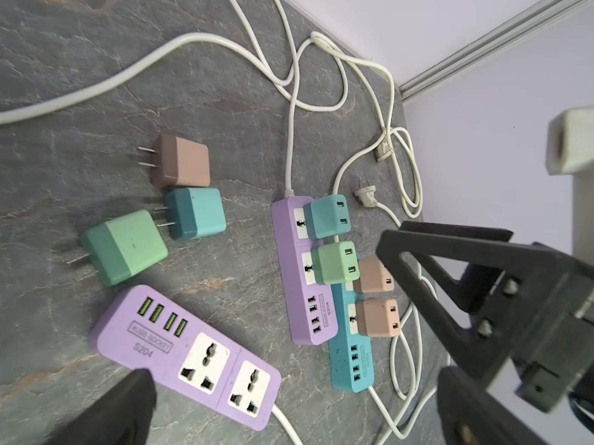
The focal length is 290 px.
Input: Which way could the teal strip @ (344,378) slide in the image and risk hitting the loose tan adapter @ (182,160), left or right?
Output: left
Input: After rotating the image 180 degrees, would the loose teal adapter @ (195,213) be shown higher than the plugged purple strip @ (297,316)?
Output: no
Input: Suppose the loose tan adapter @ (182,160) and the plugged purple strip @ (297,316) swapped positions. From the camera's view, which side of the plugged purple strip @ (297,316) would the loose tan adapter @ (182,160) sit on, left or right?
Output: right
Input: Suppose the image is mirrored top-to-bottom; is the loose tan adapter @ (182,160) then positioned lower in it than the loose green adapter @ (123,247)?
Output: yes
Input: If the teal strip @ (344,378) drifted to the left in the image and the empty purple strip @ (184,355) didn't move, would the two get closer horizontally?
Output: yes
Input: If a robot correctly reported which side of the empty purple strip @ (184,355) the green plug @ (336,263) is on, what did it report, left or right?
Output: right
